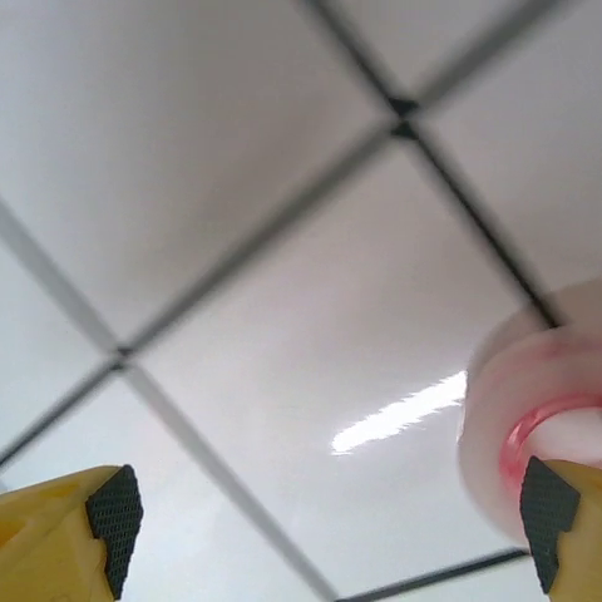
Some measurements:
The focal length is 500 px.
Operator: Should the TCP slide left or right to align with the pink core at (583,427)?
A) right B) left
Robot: A
